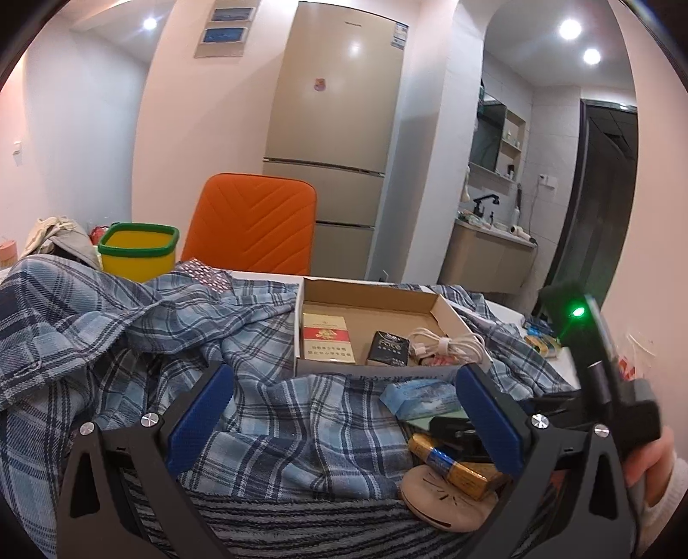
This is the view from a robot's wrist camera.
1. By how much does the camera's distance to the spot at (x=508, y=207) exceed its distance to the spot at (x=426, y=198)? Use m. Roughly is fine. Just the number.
0.6
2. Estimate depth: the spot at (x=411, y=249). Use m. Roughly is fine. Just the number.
1.4
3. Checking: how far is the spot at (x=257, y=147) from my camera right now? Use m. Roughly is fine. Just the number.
1.3
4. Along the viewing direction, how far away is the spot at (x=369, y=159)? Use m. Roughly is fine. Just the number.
1.0
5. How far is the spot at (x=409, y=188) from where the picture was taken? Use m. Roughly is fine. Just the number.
1.4
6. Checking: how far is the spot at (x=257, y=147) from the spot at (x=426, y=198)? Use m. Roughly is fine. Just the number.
1.0
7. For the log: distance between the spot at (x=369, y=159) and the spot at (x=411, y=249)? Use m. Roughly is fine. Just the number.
0.5
